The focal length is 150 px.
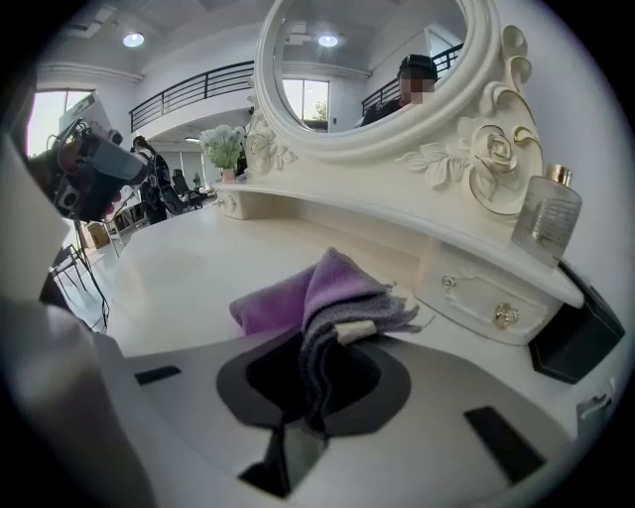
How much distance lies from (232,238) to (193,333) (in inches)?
7.82

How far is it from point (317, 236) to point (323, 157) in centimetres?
15.5

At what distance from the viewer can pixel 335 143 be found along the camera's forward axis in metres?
0.232

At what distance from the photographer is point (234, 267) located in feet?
0.643

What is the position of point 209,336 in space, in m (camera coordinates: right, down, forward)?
(-0.096, 0.078, 0.108)

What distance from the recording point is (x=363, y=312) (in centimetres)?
7.7

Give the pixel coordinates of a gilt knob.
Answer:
[506, 317]

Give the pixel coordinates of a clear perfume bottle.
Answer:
(548,223)

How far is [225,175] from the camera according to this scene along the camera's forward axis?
441mm

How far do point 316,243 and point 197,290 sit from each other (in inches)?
7.54

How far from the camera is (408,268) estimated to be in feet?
0.664

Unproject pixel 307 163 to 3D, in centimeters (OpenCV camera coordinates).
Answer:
(-2.0, -19.2, 29.9)

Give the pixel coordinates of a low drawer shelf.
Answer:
(476,299)

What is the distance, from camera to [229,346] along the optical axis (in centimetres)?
6.5

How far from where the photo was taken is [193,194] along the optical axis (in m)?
2.628

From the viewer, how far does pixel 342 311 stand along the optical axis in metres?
0.080

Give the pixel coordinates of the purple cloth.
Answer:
(316,289)

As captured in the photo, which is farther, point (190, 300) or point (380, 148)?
point (380, 148)

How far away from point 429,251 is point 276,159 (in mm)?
395

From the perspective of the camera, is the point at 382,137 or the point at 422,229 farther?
the point at 382,137

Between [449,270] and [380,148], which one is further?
[380,148]
